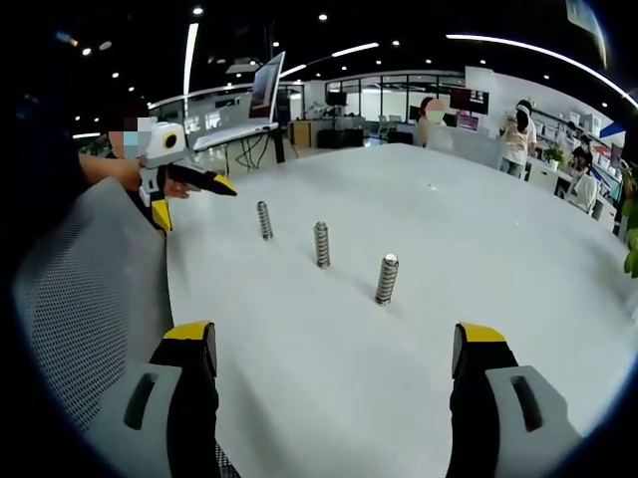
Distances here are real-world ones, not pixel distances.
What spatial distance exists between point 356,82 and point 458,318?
6.829m

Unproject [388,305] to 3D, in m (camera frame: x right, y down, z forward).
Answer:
(0.064, 0.073, 0.207)

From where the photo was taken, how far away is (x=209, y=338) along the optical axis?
0.072 metres

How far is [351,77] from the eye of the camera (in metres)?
5.065

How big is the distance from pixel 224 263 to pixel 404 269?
245mm

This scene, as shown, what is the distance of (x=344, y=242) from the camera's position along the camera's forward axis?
0.309 metres

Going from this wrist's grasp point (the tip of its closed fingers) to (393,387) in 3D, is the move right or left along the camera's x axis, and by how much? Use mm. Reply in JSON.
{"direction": "right", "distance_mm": 49}

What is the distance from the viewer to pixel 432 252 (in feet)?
0.914

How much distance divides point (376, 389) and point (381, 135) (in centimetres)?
571.5

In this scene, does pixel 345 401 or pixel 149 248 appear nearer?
pixel 345 401

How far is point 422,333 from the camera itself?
0.173 metres

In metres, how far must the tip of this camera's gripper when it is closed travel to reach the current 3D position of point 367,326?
0.075

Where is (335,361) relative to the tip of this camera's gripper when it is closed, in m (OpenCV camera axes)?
(0.003, 0.046, 0.032)

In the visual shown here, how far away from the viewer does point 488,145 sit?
31.21 inches

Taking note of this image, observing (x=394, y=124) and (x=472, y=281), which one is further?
(x=394, y=124)

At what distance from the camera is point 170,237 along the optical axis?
342mm

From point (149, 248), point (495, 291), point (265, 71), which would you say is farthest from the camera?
point (265, 71)

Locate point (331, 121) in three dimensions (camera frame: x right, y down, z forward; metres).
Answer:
(0.111, -2.797, 4.669)

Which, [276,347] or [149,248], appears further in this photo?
[149,248]

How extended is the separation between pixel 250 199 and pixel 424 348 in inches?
17.79

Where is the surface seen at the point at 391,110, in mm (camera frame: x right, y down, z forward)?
(1750, -3421, 4832)

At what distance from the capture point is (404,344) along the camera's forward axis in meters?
0.166

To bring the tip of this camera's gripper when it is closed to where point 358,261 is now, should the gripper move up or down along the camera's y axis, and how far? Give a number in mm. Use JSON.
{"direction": "up", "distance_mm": 28}

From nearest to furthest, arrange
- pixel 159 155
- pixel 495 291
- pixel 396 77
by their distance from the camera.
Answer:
pixel 495 291 < pixel 159 155 < pixel 396 77

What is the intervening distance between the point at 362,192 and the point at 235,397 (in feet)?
1.475

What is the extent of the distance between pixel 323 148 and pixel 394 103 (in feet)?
7.957

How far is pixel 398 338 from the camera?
17.2cm
